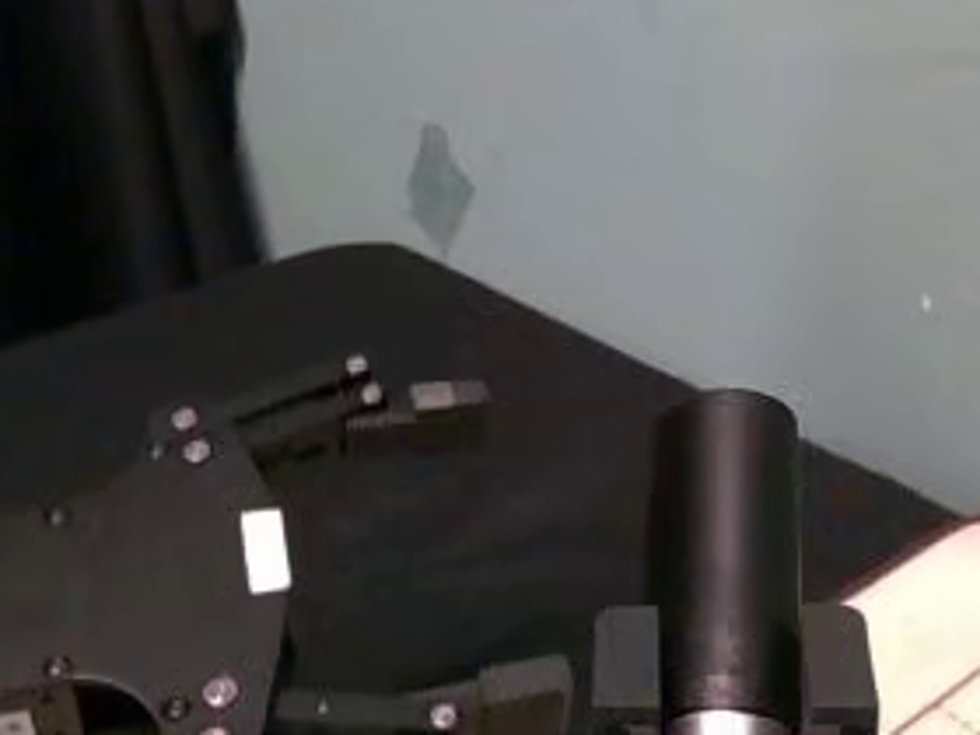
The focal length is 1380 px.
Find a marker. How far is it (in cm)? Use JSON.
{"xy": [729, 551], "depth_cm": 16.2}
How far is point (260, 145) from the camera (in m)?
0.899
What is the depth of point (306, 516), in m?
0.531
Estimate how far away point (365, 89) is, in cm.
77.3
